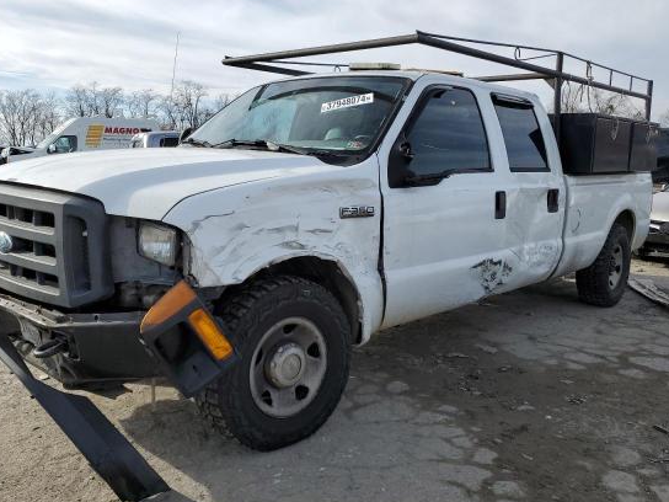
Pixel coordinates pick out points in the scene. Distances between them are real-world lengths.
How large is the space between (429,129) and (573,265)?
8.08 feet

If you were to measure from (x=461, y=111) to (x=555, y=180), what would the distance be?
128 centimetres

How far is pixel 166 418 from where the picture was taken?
11.8 feet

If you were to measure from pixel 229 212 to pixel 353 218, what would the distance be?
817mm

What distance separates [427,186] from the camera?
3.88 m

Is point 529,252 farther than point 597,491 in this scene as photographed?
Yes

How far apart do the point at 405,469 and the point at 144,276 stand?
153 centimetres

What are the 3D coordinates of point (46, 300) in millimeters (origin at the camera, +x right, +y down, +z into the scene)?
(-1263, 218, 2820)

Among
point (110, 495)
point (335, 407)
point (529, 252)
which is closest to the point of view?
point (110, 495)

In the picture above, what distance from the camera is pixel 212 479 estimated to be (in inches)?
117

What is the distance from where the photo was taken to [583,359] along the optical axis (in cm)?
489

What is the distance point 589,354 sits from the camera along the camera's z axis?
5021 mm

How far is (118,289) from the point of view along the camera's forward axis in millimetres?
2849

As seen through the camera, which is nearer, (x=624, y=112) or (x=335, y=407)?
(x=335, y=407)

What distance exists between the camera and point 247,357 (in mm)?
2971

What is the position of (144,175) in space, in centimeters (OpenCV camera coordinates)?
(-86, -34, 292)

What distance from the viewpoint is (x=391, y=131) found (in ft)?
12.2

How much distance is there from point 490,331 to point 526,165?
1.49 meters

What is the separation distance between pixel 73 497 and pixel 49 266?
102 cm

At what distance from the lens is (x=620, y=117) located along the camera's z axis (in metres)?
5.96

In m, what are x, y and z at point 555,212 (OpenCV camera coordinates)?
(1.75, -0.31, 5.20)

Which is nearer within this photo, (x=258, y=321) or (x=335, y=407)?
(x=258, y=321)

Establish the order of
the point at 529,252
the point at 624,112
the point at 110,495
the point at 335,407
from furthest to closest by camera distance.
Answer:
the point at 624,112
the point at 529,252
the point at 335,407
the point at 110,495
